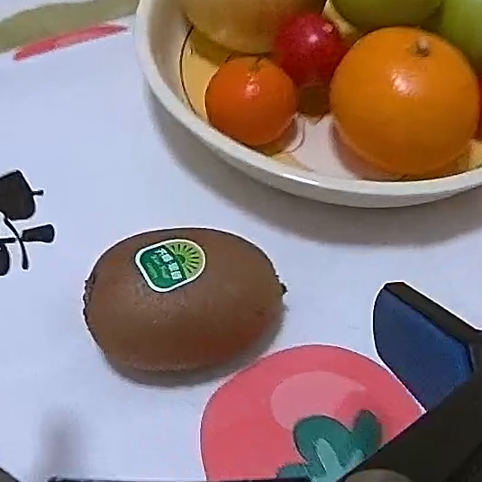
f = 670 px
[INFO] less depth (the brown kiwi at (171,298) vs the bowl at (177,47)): The brown kiwi
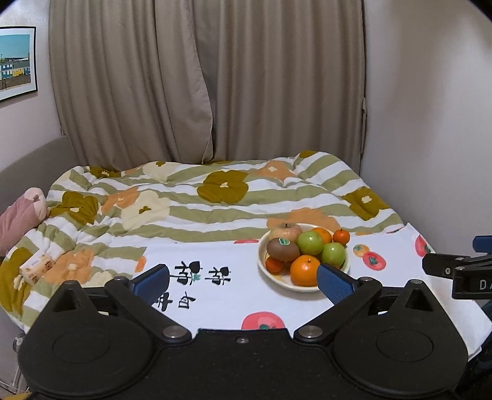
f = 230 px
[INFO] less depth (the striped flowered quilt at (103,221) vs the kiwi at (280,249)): The kiwi
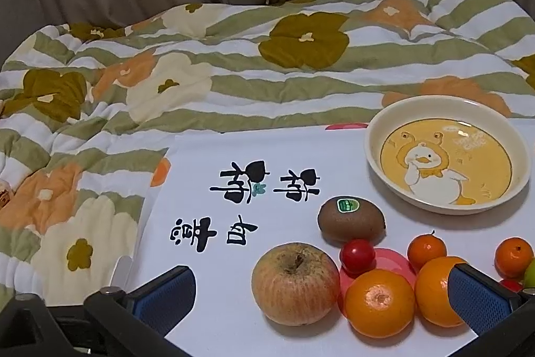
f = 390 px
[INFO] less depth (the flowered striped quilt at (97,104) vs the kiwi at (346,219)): The kiwi
